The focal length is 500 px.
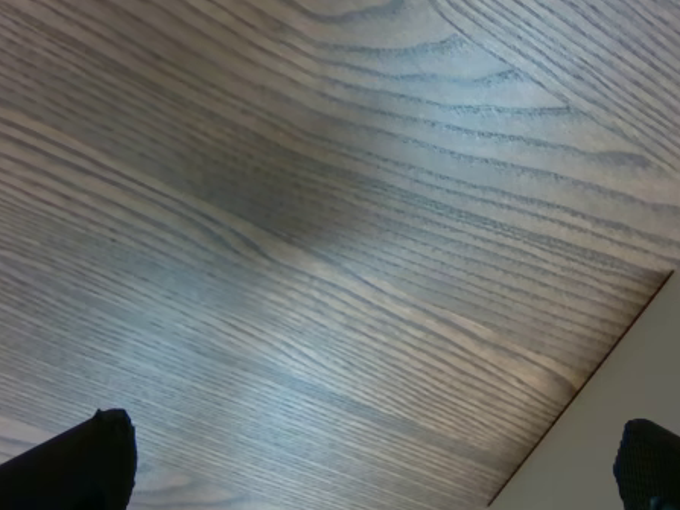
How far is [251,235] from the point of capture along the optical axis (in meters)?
0.25

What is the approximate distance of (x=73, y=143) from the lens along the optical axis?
23.0 cm

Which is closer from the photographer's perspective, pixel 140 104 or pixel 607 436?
pixel 140 104

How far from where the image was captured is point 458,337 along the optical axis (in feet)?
0.89

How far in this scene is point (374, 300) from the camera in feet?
0.86

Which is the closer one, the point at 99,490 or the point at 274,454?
the point at 99,490

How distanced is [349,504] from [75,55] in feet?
0.93

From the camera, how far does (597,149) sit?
0.772 ft

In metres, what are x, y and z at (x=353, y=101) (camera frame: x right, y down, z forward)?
(0.007, -0.070, 0.226)

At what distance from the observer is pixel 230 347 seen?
26.8 centimetres

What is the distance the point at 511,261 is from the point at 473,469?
0.14 meters

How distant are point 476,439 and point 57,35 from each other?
0.30 m

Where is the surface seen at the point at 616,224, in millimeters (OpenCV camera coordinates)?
(146, -16, 249)

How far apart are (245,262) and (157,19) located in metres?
0.11

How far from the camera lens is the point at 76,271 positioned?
25.1 cm

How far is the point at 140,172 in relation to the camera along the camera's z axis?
0.772 feet

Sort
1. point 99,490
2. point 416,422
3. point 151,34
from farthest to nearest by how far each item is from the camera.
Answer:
point 416,422 > point 151,34 > point 99,490

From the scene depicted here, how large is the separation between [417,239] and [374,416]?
4.34 inches

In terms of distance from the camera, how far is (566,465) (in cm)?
26.6

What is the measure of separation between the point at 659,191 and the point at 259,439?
0.850 ft

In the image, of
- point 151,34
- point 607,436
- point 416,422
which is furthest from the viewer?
point 416,422

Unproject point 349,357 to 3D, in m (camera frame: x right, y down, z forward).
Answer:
(0.006, 0.056, 0.272)

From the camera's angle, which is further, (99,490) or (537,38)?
(537,38)
